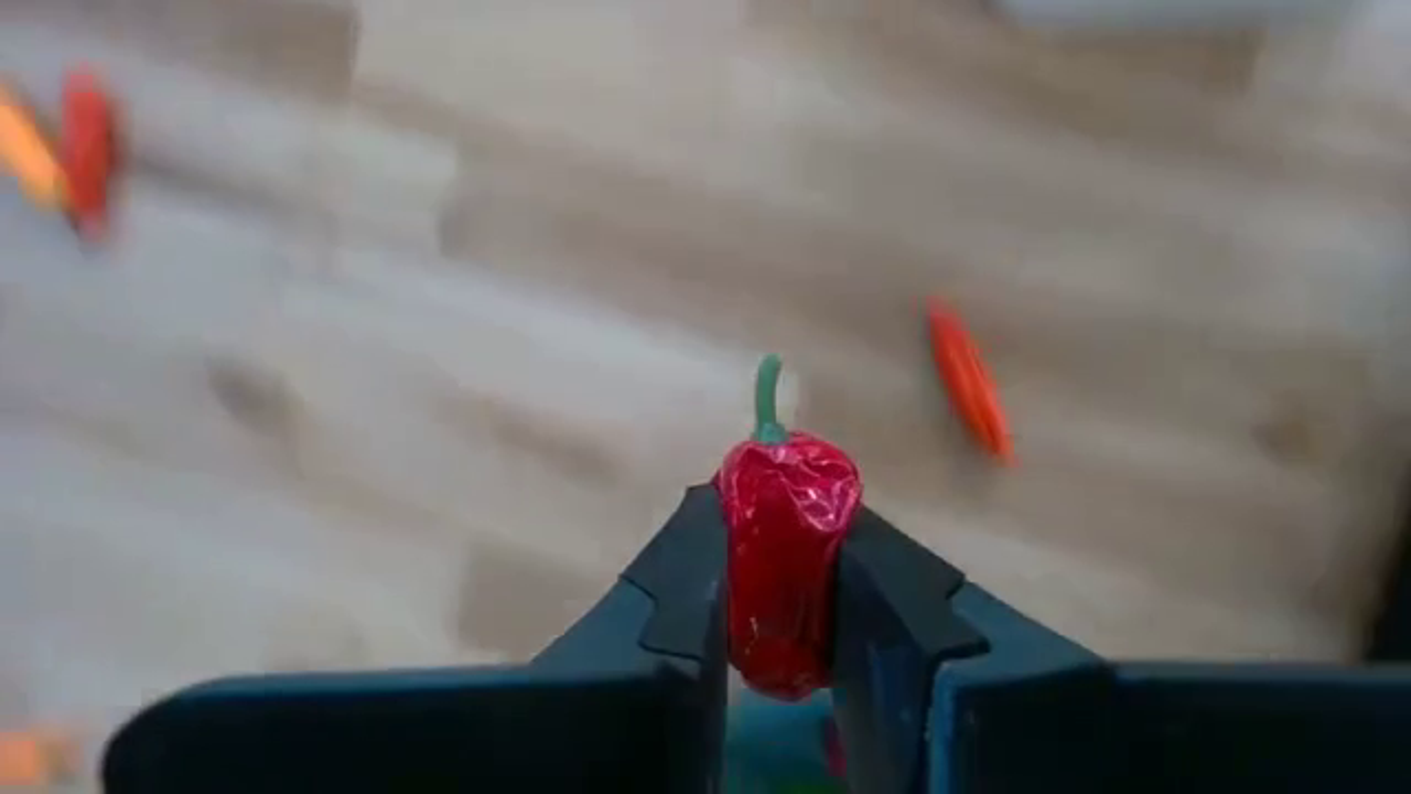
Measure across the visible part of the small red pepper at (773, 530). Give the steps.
Physical size: about 1.5 cm
Endpoints: (729, 533), (850, 525)
Size in the image = sqrt((850 - 729)^2 + (533 - 525)^2) = 121 px
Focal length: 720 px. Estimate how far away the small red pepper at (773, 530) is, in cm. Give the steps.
Depth = focal length * physical size / size in the image = 720 * 1.5 / 121 = 8.9 cm
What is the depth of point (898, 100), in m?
0.246
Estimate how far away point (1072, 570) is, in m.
0.247
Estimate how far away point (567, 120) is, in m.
0.256
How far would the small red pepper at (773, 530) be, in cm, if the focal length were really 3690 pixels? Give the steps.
Depth = focal length * physical size / size in the image = 3690 * 1.5 / 121 = 45.7 cm
